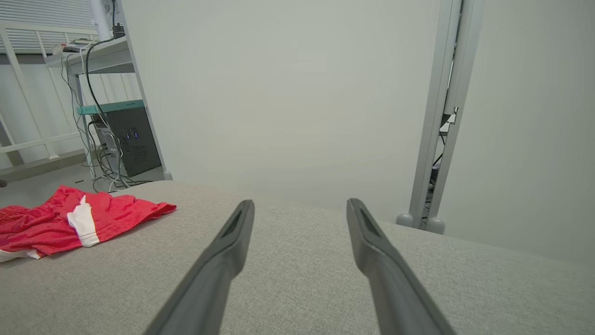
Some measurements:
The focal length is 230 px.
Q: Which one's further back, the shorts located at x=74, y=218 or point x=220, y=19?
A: point x=220, y=19
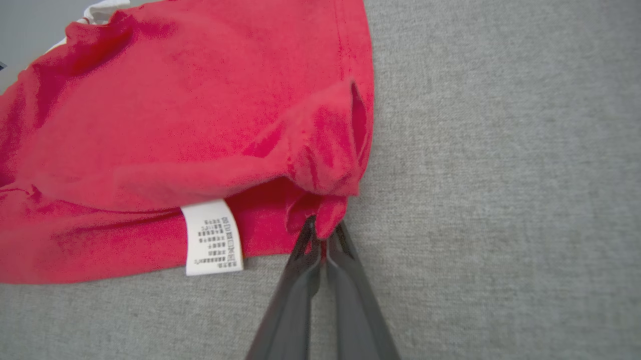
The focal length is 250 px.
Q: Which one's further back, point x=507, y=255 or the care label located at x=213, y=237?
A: the care label located at x=213, y=237
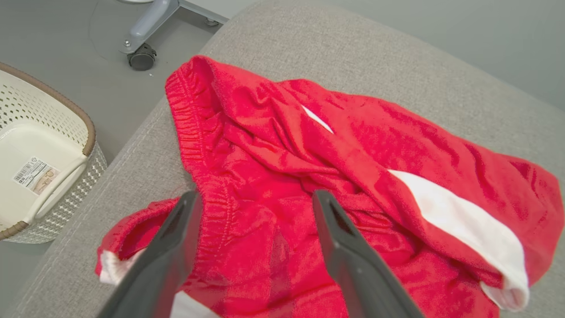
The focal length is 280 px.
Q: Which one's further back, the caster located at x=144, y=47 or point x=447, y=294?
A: the caster located at x=144, y=47
